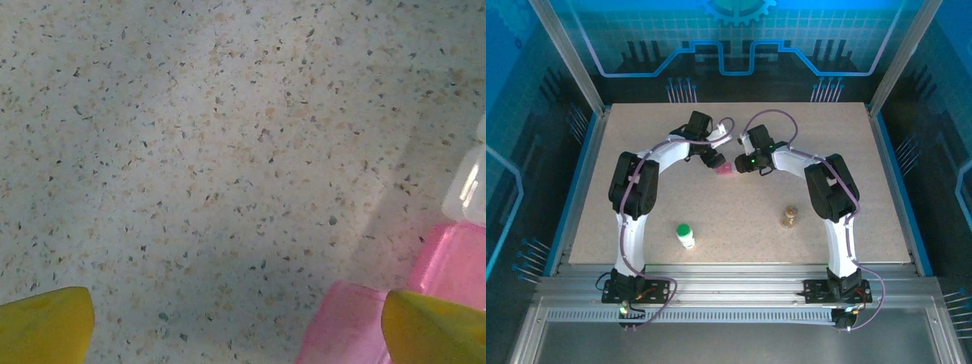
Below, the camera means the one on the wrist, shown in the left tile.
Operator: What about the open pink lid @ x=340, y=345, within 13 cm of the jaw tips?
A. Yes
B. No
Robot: A
